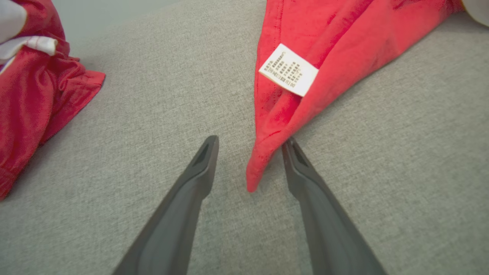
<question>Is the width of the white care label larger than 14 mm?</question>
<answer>yes</answer>
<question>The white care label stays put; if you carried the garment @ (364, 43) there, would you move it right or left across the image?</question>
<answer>left</answer>
